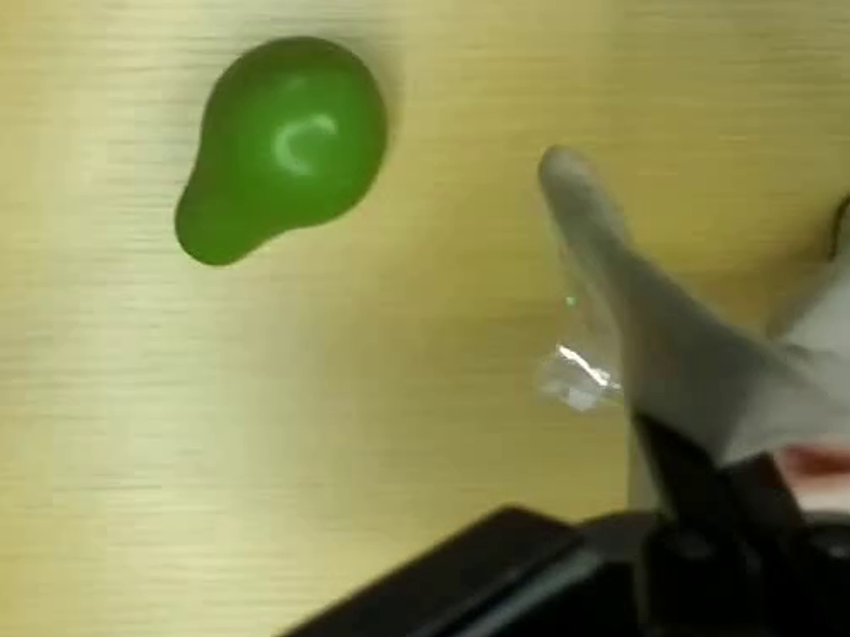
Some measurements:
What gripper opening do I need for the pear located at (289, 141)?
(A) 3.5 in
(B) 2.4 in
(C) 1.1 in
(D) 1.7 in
(B) 2.4 in
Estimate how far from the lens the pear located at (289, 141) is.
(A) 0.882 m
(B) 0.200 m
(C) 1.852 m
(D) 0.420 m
(D) 0.420 m
